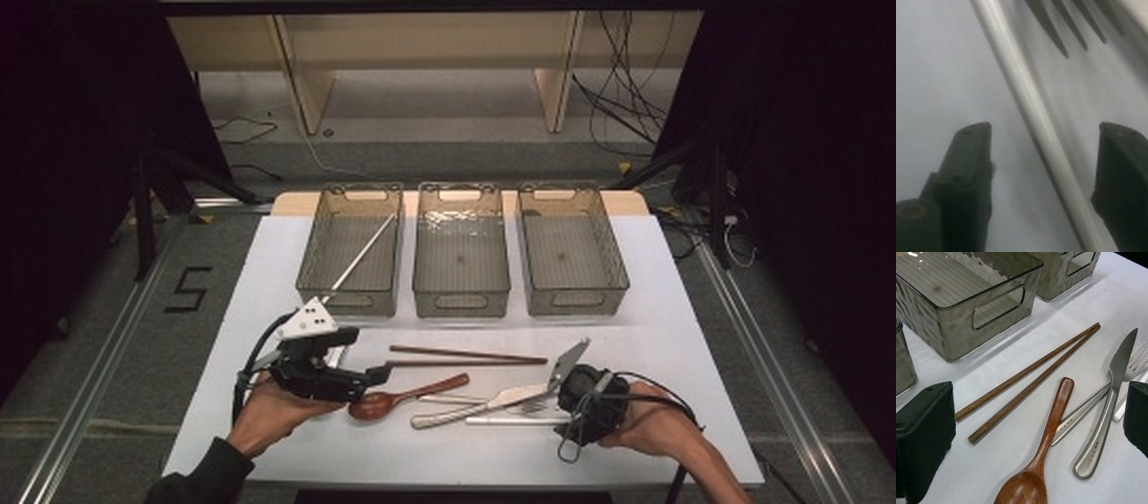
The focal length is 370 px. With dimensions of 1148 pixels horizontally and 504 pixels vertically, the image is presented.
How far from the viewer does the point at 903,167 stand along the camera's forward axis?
0.123 m

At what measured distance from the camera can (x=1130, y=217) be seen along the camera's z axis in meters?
0.080

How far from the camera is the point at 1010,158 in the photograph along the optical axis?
0.406 ft

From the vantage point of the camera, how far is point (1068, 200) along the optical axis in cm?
12.5

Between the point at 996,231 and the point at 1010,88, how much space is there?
0.049 m

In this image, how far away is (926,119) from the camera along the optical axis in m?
0.122

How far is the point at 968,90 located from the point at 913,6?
0.034 meters

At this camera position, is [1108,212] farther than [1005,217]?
No

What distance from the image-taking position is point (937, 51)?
0.122m

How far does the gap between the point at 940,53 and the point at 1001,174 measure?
1.79 inches

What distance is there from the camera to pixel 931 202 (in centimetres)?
7.0

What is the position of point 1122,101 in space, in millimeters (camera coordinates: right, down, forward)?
(34, -8, 125)

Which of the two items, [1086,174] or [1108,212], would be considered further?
[1086,174]

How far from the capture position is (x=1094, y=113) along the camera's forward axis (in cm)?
12.4

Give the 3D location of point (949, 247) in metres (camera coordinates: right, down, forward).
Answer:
(-0.014, 0.024, 0.071)

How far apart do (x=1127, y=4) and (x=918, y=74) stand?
0.229 ft

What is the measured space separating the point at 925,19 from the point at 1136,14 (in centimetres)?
6.8

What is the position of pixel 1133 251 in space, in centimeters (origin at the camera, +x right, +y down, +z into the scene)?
(2.4, 2.7, 7.9)

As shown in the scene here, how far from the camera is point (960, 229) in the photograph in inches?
2.78

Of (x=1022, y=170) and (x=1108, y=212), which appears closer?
(x=1108, y=212)
